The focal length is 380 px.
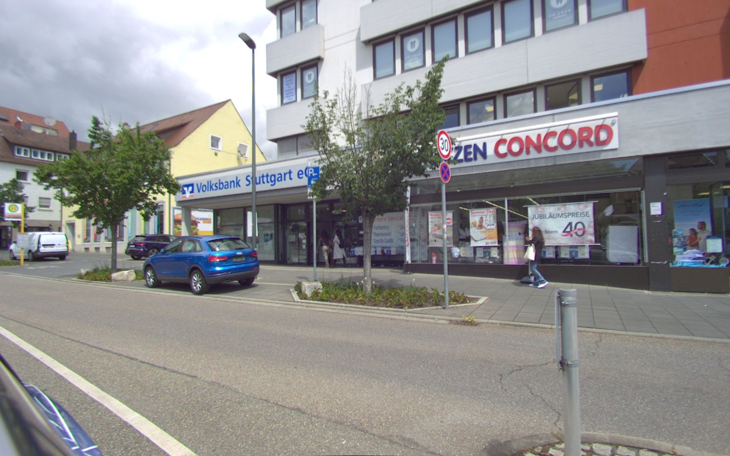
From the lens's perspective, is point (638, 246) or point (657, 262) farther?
point (638, 246)

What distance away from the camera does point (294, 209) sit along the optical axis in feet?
67.3

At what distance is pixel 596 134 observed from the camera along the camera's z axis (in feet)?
33.7

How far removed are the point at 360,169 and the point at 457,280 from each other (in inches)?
209

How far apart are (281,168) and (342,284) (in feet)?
22.6

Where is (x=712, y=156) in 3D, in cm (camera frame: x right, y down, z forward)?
(919, -178, 987)

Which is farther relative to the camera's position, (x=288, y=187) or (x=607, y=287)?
(x=288, y=187)

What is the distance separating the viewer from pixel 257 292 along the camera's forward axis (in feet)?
35.6

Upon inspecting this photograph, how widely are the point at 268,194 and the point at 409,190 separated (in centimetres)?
935

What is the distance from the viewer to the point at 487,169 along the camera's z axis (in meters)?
11.8

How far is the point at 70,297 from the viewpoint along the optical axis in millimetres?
10309

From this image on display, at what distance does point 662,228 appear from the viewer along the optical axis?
381 inches

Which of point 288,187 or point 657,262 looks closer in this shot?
point 657,262

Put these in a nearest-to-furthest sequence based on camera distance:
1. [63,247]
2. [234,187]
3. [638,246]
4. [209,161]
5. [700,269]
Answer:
[700,269] → [638,246] → [234,187] → [63,247] → [209,161]

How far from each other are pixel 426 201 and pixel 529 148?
357 centimetres

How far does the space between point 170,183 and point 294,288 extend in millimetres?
7780

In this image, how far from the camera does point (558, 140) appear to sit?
10763 mm

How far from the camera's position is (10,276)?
16.4 meters

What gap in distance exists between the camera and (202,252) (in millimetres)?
10426

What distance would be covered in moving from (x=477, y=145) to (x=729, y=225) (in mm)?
6546

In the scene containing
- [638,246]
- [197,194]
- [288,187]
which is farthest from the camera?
[197,194]

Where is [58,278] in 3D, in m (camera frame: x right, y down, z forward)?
(-12.18, 2.05, 15.37)

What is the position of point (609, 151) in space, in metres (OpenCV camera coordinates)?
(6.69, -1.97, 10.15)
